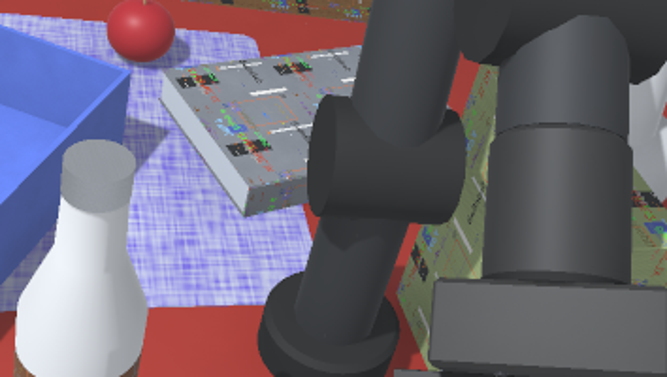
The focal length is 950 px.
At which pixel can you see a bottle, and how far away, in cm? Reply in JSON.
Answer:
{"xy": [78, 345], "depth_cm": 46.0}

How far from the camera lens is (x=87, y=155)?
428 millimetres

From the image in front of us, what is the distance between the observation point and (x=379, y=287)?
61.3cm

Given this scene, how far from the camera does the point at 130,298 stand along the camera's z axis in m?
0.47

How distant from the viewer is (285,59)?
901mm

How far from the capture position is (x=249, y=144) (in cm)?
78.9

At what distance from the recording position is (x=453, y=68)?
53.0cm

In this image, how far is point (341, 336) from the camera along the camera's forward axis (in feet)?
2.07
